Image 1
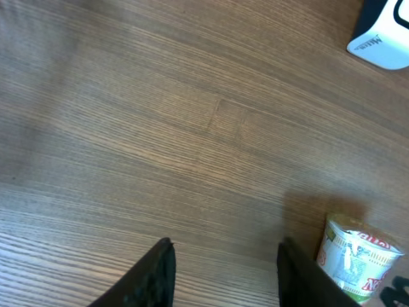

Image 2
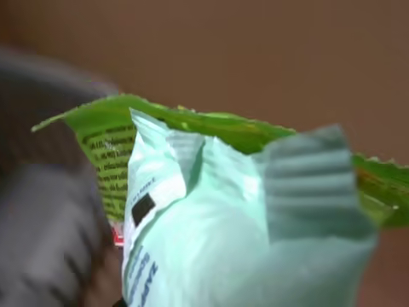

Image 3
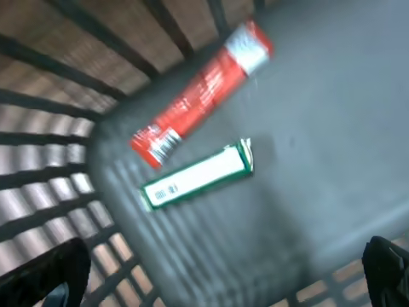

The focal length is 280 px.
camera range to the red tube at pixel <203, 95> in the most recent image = 24.7 centimetres
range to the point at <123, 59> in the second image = 47.2 centimetres
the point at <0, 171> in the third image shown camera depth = 19.2 centimetres
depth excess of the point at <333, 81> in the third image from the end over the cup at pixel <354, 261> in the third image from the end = 4.6 centimetres
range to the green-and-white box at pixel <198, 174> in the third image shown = 22.8 centimetres
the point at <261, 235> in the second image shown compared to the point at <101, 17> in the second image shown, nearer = The point at <261, 235> in the second image shown
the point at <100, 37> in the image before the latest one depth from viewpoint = 47.0 centimetres
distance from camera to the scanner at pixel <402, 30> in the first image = 29.3 centimetres
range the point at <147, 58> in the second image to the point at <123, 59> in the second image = 4.6 centimetres
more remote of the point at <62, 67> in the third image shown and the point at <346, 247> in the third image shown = The point at <346, 247> in the third image shown
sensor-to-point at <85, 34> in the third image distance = 16.8 centimetres
